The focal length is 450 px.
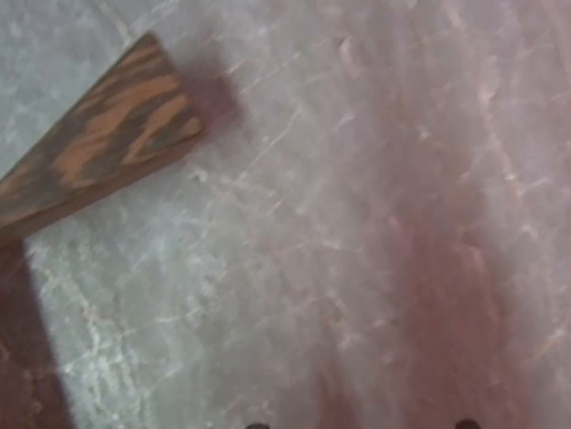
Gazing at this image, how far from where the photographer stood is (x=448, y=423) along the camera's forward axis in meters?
0.17

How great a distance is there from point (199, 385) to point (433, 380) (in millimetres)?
88

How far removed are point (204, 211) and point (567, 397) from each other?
18.5 centimetres

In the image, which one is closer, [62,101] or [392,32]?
[62,101]

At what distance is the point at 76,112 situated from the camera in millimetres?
103

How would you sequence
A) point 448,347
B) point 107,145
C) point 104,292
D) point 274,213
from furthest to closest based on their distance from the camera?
point 448,347, point 274,213, point 104,292, point 107,145

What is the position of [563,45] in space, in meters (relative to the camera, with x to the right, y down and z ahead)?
(0.150, -0.085, 0.220)

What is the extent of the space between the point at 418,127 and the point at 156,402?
127 millimetres

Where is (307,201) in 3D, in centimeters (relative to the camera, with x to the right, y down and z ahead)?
(0.9, -0.5, 15.5)

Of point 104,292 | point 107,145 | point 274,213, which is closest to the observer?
point 107,145

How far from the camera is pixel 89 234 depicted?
130 millimetres

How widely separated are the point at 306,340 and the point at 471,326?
75 mm

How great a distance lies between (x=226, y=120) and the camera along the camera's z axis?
5.77 inches

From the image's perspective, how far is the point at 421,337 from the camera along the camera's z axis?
16.9 centimetres

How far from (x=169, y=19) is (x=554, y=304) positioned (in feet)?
0.65

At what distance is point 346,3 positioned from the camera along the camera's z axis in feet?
0.55

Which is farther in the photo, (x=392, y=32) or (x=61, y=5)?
(x=392, y=32)

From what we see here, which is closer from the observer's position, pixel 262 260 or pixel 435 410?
pixel 262 260

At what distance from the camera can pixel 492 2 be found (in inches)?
7.90

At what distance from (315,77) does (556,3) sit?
0.524 ft

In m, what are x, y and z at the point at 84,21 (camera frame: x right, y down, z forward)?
(-0.054, -0.050, 0.134)

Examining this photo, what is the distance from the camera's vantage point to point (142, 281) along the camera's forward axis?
134mm

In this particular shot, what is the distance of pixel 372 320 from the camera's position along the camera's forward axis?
0.16m
